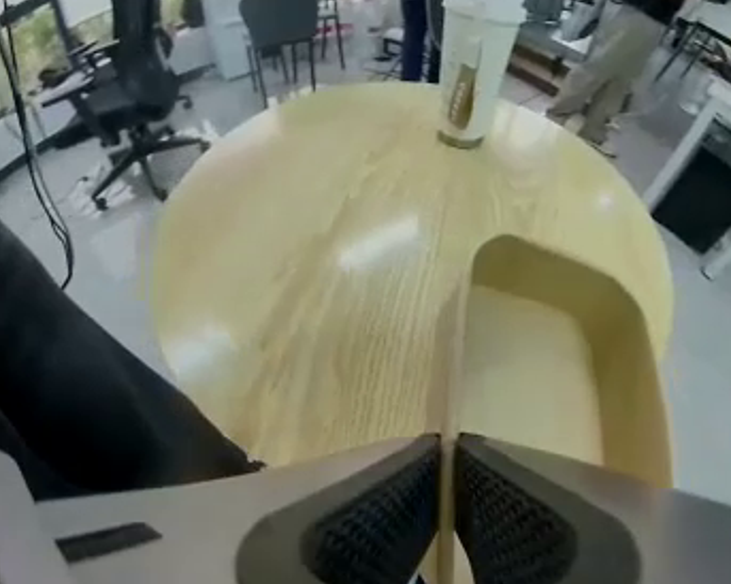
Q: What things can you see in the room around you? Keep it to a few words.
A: Round table, cup, open tray, chairs, cables, people's legs
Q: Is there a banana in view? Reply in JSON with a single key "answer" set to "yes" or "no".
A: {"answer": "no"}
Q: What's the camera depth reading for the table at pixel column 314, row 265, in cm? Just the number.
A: 29.2
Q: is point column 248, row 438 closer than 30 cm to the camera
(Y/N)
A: Y
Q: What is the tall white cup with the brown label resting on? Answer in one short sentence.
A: The cup is on the round wooden table.
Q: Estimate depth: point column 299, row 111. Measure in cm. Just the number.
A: 44.3
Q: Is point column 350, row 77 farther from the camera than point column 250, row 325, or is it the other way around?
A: point column 350, row 77
